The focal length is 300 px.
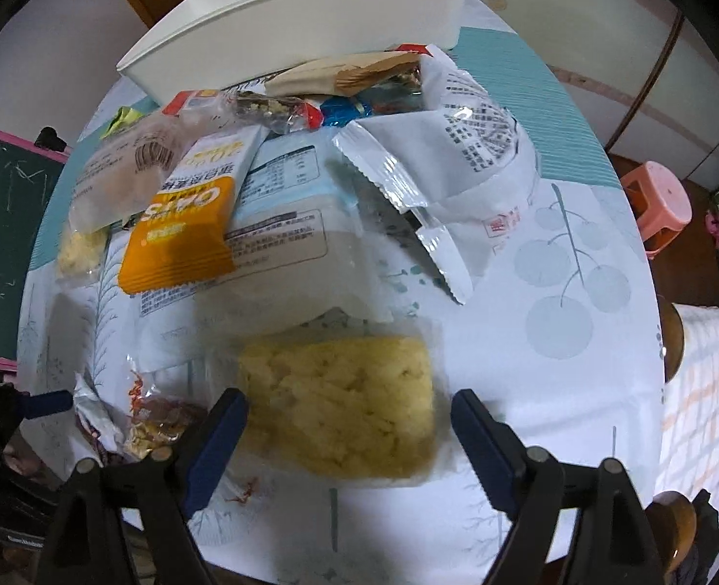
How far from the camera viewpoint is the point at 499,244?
0.382 feet

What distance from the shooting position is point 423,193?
0.361ft

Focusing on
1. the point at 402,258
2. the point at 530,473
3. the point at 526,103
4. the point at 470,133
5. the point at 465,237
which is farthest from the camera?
the point at 526,103

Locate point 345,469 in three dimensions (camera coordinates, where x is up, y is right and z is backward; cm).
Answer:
(-6.6, -0.5, -9.7)

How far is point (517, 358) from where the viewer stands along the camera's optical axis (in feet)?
0.41

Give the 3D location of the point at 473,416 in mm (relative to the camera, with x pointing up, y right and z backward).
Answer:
(-42, 40, -91)

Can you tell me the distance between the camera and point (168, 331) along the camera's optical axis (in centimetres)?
12.1

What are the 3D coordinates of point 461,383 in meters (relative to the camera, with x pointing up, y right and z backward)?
(-0.041, 0.047, -0.127)

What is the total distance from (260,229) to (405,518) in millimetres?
150

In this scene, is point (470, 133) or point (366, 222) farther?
point (366, 222)

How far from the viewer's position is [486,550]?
0.10 m

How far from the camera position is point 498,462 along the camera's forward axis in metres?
0.07

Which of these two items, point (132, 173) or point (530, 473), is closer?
point (530, 473)

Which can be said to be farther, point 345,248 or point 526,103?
point 526,103

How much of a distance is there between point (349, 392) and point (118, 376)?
0.17 metres

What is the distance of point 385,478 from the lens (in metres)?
0.10

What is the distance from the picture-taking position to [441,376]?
5.08 inches

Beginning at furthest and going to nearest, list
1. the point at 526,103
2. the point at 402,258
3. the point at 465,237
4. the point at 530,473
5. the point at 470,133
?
the point at 526,103
the point at 402,258
the point at 465,237
the point at 470,133
the point at 530,473

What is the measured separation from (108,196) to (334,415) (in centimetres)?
18.7

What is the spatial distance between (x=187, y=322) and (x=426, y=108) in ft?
0.46

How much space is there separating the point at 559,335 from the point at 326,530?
0.15 metres

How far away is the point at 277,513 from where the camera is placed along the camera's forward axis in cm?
11.8
